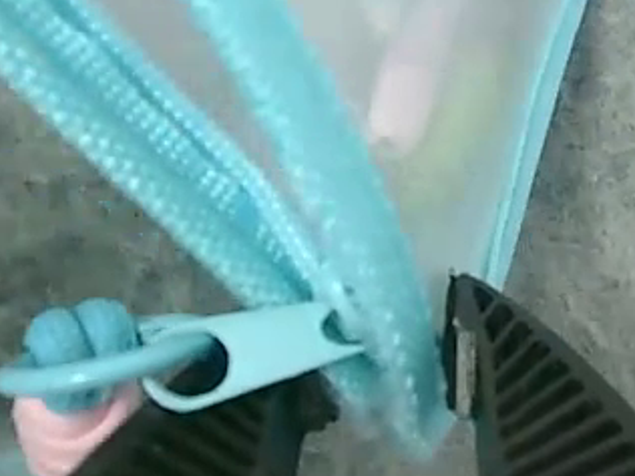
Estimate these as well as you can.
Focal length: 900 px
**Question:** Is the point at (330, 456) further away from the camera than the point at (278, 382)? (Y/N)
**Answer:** Y

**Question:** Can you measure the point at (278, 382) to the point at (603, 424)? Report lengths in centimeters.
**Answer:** 3.8 cm

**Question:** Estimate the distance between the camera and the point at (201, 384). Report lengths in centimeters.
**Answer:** 10.6 cm

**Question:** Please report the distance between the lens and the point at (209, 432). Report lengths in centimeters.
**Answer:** 10.1 cm

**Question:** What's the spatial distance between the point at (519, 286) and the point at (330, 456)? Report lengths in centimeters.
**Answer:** 6.2 cm

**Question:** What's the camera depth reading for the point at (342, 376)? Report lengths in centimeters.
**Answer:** 11.8 cm

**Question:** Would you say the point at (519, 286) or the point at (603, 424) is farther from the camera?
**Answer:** the point at (519, 286)

